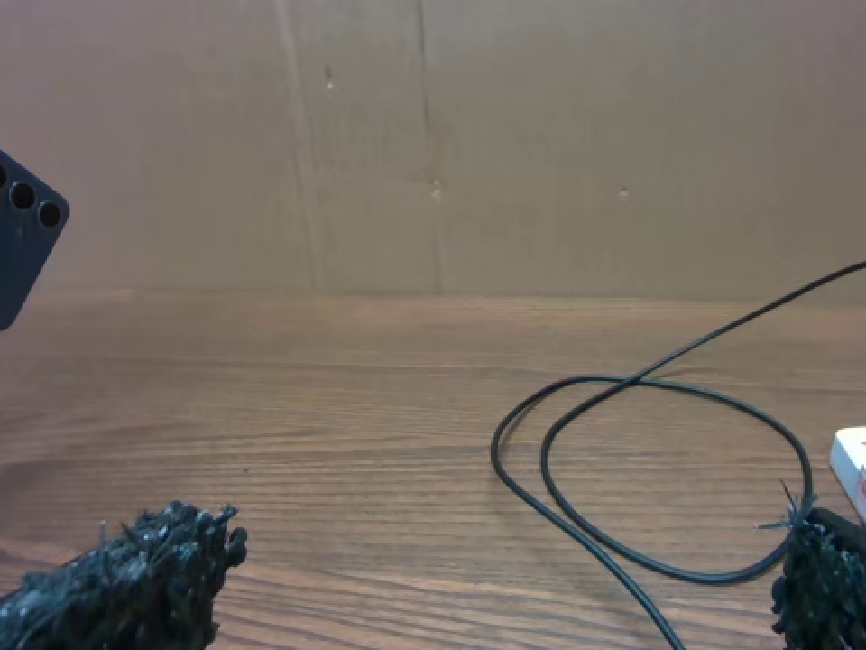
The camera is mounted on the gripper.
**Question:** If the phone at <4, 213> were slid straight up to the top edge of the photo, would it still be in the right half?
A: no
B: yes
**Answer:** A

**Question:** If the camera had to dodge the phone at <4, 213>, which way should it dodge, left or right?
A: right
B: left
**Answer:** A

